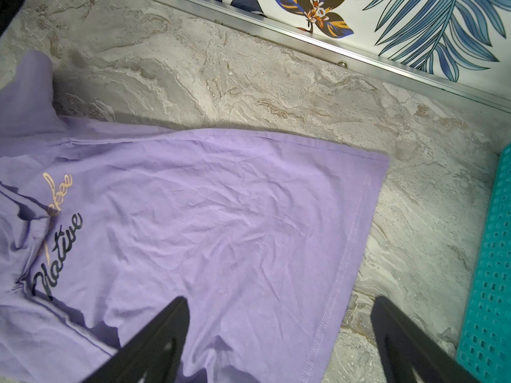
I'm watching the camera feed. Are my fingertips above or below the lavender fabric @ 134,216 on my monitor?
below
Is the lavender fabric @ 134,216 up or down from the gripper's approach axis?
down
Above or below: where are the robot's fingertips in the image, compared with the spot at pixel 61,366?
above
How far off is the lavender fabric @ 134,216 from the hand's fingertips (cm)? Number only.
28.9
